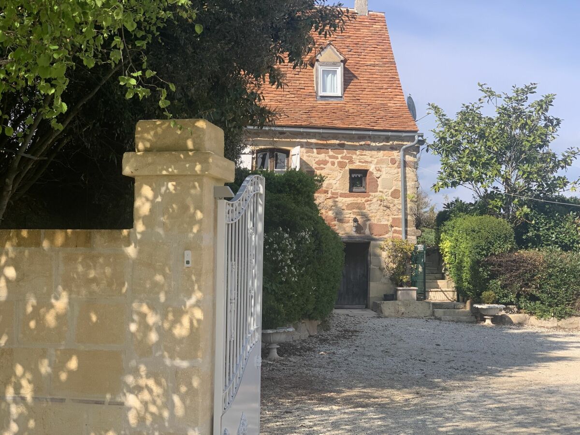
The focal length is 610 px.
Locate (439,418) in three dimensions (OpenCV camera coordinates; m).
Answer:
(1.53, 2.07, 6.27)

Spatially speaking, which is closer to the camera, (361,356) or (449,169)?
(361,356)

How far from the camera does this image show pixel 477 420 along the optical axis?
6234 mm

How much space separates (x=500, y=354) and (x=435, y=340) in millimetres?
1587

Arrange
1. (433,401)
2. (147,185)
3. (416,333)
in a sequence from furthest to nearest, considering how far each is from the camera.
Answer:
(416,333), (433,401), (147,185)

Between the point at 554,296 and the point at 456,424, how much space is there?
32.6ft

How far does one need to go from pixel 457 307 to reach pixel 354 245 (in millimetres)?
3352

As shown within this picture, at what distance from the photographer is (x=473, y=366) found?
9.60 m

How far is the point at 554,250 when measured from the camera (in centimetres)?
1578

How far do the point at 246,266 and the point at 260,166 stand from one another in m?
12.6

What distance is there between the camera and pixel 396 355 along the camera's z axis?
1037cm

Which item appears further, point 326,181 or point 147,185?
point 326,181

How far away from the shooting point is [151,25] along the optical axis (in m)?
4.14

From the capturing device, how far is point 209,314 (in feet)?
12.2

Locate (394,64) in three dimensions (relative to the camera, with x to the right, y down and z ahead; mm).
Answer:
(3239, -4772, 19000)

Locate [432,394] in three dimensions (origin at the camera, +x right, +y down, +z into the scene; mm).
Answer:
(1754, 2169, 7504)

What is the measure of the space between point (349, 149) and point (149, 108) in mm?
12285

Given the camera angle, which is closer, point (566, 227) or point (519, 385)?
point (519, 385)

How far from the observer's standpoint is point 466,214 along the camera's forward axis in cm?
1741

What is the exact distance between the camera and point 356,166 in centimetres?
1725

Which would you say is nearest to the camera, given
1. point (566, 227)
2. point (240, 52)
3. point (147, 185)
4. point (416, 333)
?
point (147, 185)

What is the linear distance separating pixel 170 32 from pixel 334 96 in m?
12.9

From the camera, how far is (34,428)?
3.76 m
